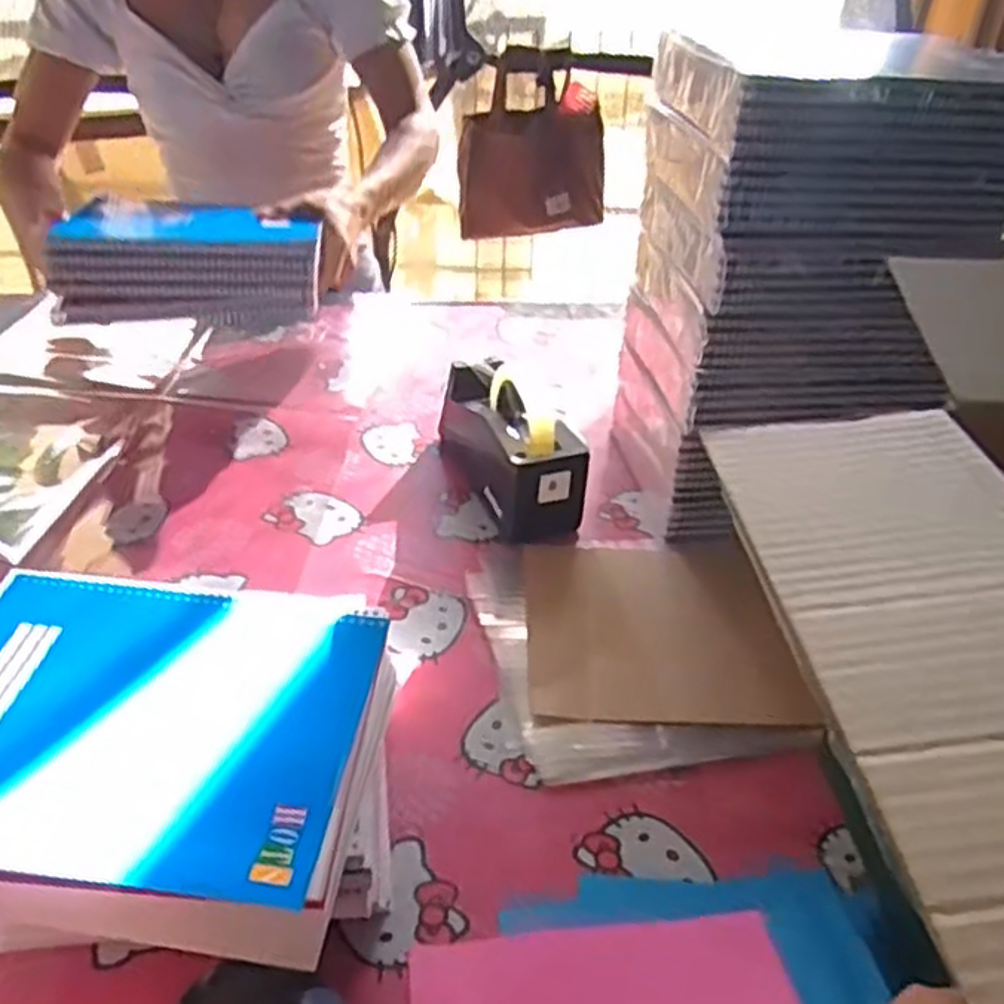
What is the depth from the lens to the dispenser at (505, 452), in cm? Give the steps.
Edges: (452, 363), (574, 534)
Real span across the line of sight ≈ 20.6 cm
Span in pixels = √((574 - 452)² + (534 - 363)²) = 210 px
Focal length ≈ 920 px
Depth = focal length × real span / span in pixels = 920 × 20.6 / 210 = 90.2 cm
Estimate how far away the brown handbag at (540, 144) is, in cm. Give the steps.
Edges: (499, 58), (499, 238)
Real span across the line of sight ≈ 33.4 cm
Span in pixels = 238 - 58 = 180 px
Depth = focal length × real span / span in pixels = 920 × 33.4 / 180 = 170.7 cm
